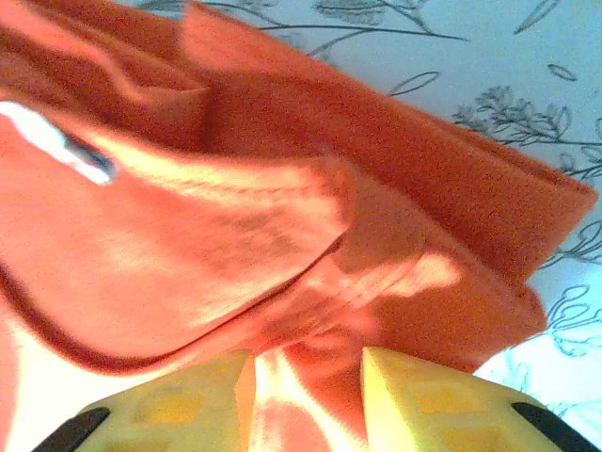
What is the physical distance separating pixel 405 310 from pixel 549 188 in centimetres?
4.1

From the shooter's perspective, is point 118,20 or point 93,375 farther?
point 93,375

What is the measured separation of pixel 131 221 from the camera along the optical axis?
0.098 meters

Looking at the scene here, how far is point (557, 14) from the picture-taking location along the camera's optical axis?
0.069 meters

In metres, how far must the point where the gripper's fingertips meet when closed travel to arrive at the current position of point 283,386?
0.018

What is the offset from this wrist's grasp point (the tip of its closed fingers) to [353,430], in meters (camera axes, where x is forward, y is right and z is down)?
(0.008, 0.012, 0.021)

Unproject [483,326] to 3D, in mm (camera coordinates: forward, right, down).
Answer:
(87, 43, 24)

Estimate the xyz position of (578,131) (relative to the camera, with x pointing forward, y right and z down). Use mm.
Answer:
(75, 57, -20)

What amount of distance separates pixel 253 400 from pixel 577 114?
0.097 meters

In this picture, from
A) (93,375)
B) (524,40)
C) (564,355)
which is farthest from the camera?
(93,375)

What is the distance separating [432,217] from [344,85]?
36 mm

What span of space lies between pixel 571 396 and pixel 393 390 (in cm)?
6.7

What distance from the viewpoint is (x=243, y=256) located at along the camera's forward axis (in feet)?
0.303

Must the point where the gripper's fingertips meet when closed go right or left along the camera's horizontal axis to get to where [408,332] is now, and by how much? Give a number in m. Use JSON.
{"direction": "right", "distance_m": 0.025}

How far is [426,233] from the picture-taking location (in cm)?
8.1

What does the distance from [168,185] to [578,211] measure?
0.093 m

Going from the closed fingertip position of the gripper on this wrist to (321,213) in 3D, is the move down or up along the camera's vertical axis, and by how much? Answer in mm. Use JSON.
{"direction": "up", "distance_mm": 38}

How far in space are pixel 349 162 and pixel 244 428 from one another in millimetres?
63

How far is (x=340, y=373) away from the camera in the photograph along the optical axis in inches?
3.91

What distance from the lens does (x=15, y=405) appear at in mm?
134

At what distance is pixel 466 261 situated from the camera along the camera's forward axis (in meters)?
0.081

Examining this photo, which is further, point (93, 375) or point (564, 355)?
point (93, 375)

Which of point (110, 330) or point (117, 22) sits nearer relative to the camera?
point (117, 22)

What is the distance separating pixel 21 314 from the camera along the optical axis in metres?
0.115

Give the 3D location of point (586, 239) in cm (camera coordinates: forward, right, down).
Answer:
(8.3, 6.5, 0.3)

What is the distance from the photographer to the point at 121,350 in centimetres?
11.2

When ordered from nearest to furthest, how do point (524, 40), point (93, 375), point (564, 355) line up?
1. point (524, 40)
2. point (564, 355)
3. point (93, 375)
